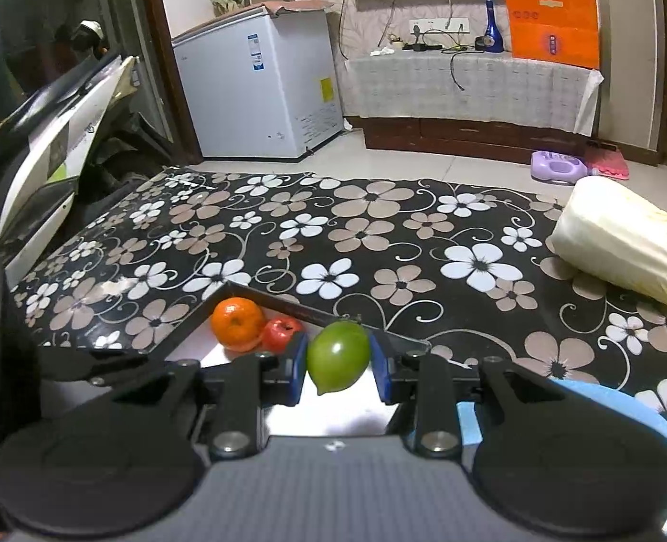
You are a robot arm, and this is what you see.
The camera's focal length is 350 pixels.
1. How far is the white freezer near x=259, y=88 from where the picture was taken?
1.66 m
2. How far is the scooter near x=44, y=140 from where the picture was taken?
0.76 m
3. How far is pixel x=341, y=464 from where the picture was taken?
0.05 m
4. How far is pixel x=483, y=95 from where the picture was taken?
1.35 m
